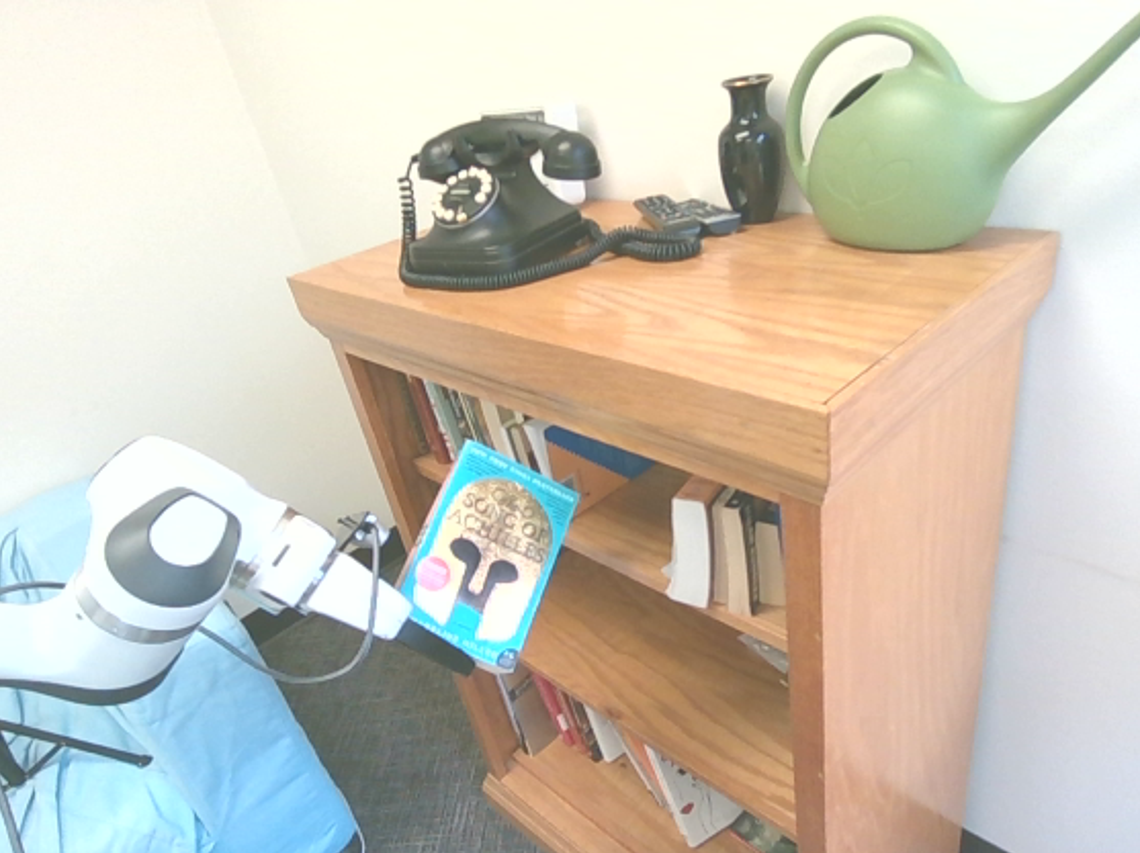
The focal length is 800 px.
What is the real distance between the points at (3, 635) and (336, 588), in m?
0.23
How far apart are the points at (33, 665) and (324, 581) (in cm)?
21.2
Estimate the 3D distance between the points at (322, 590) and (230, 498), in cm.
11.4
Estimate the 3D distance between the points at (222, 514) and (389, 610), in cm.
15.1
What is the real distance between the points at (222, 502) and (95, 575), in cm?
11.3
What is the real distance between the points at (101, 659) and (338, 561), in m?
0.18
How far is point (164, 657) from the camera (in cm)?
62.6
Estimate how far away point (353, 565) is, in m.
0.66
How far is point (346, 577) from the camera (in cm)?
65.3
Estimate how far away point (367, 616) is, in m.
0.65
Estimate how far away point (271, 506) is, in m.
0.69
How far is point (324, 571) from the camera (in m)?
0.66
